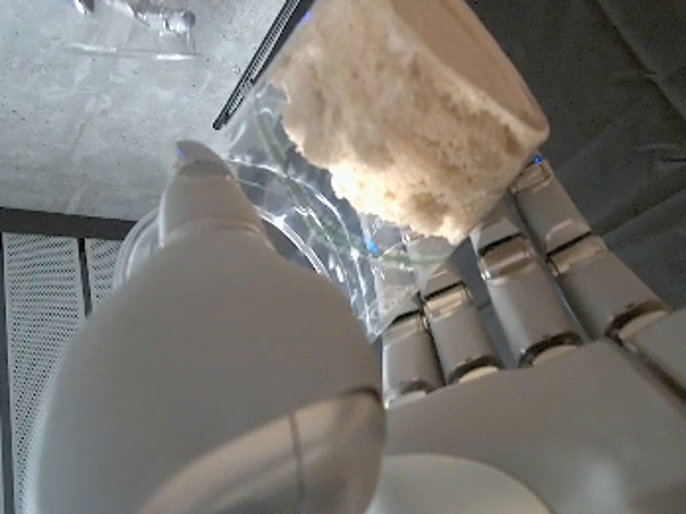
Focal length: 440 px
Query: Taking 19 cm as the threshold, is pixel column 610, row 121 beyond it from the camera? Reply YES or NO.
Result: YES
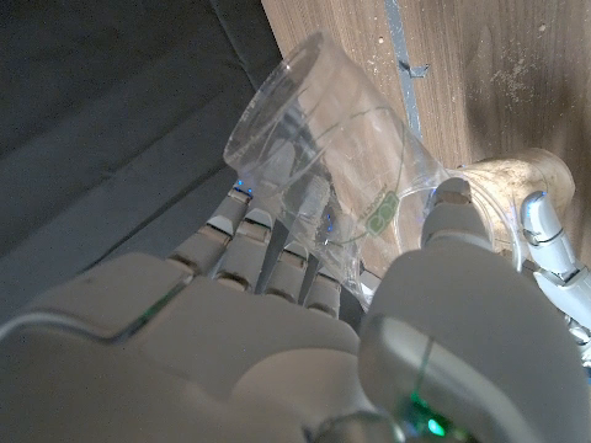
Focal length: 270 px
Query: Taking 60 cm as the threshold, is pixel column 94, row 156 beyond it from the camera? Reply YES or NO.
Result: NO
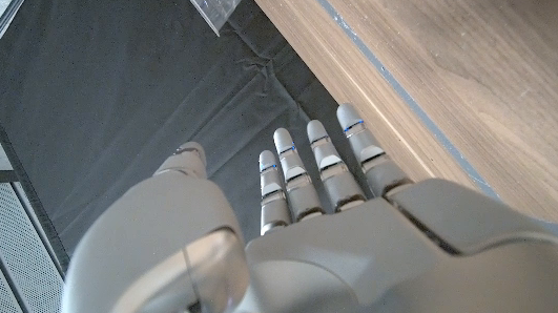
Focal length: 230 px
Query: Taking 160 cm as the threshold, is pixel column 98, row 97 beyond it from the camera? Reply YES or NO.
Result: NO
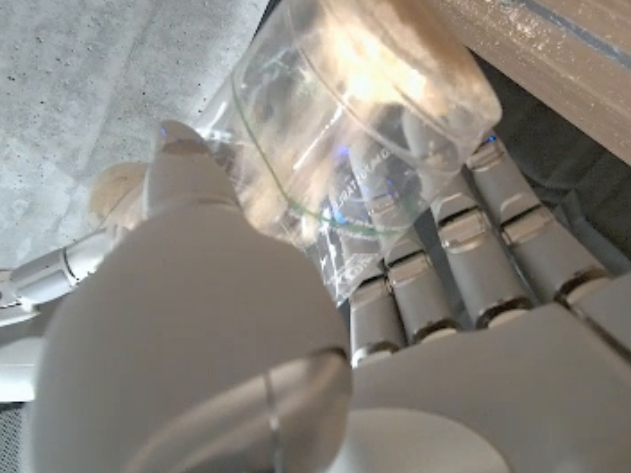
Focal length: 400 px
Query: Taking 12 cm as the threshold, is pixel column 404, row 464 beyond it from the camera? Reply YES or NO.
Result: NO
